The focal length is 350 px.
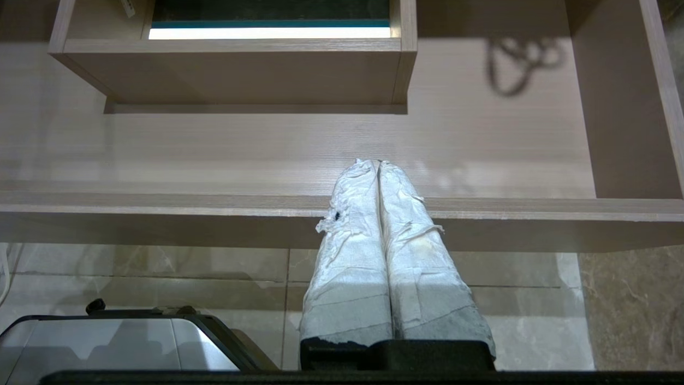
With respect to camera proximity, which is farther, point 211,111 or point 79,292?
point 79,292

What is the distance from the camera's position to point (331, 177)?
49.0 centimetres

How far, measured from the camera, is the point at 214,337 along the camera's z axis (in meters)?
0.452

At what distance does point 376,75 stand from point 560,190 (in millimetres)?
291

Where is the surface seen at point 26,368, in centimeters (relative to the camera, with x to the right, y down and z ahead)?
(-40.0, 22.3, 44.9)

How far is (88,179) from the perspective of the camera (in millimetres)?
499

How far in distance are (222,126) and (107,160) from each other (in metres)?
0.170

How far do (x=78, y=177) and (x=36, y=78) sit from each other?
18.5 cm

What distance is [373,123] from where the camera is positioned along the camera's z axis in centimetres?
50.4

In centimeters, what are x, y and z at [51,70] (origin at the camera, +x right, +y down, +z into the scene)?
(-44.7, -18.8, 54.5)

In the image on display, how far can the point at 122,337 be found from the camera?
0.453 metres

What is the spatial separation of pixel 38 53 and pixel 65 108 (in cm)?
11.4

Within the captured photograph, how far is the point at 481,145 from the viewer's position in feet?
1.607

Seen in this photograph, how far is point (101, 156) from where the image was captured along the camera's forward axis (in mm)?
507

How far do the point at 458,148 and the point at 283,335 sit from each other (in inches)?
18.69

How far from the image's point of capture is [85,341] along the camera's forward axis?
1.489 feet

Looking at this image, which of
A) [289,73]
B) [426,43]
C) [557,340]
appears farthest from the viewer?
[557,340]

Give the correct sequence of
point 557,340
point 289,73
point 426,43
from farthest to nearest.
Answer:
point 557,340, point 426,43, point 289,73

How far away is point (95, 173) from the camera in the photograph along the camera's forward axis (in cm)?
50.1

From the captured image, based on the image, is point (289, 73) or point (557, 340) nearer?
point (289, 73)

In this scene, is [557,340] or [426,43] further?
[557,340]

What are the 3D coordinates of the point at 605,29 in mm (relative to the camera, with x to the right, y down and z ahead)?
(341, -211, 450)

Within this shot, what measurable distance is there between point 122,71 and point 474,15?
0.503 m
